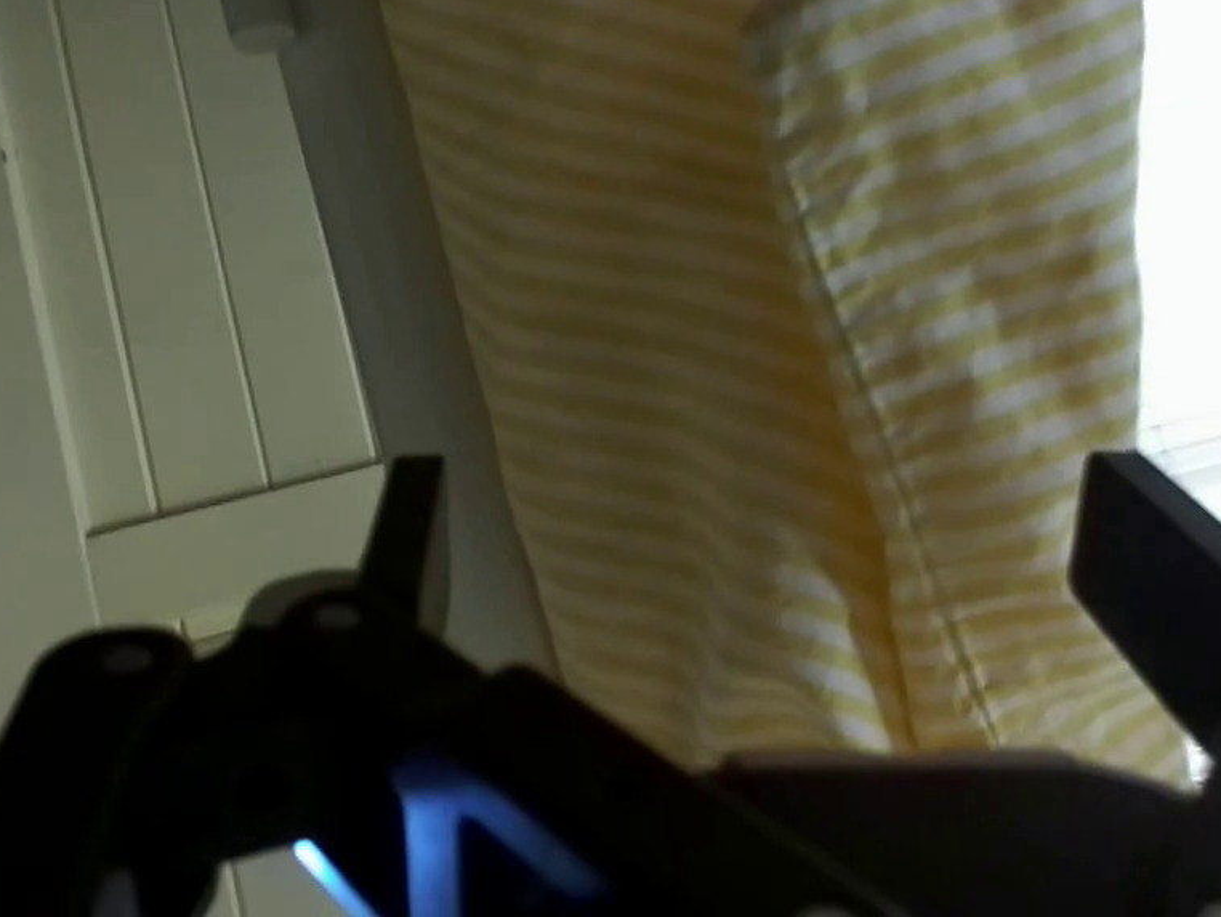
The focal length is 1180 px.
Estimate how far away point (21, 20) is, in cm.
89.8
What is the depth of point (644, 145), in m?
0.236
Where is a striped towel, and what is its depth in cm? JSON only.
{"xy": [914, 321], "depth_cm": 21.2}
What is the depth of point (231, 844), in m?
0.112
